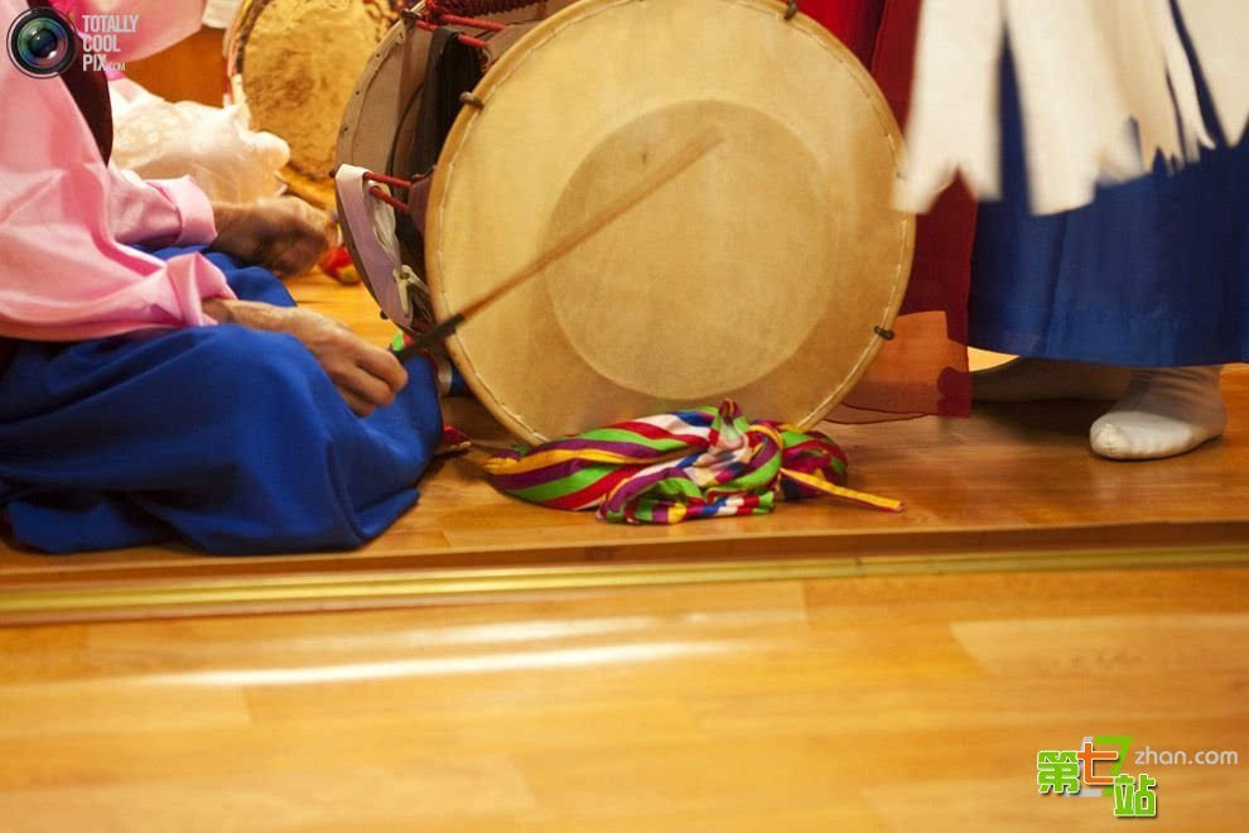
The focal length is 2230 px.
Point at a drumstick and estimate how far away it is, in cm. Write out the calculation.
Location: (573, 239)
Opposite edges: (401, 360), (722, 135)
Size in pixels = sqrt((722 - 401)^2 + (360 - 135)^2) = 392 px
True size ≈ 34.2 cm
Depth = focal length * true size / size in pixels = 2230 * 34.2 / 392 = 194.6 cm
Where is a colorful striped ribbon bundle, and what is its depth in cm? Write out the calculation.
Location: (679, 467)
Opposite edges: (490, 471), (898, 501)
Size in pixels = sqrt((898 - 490)^2 + (501 - 471)^2) = 409 px
True size ≈ 35.5 cm
Depth = focal length * true size / size in pixels = 2230 * 35.5 / 409 = 193.6 cm
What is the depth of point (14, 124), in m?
1.72
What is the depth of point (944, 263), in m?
2.14
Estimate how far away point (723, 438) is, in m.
1.94
